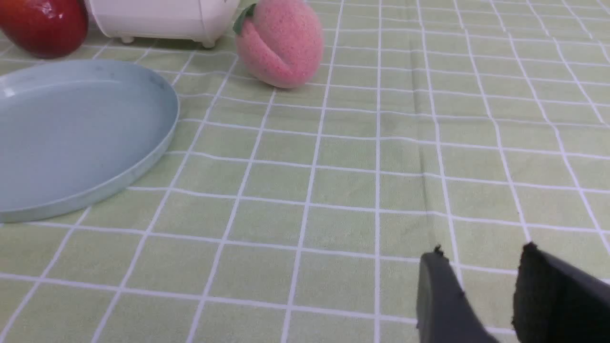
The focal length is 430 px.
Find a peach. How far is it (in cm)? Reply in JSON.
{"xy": [278, 42], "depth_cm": 35.6}
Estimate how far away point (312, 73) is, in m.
0.381
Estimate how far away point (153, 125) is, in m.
0.348
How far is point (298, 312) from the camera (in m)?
0.234
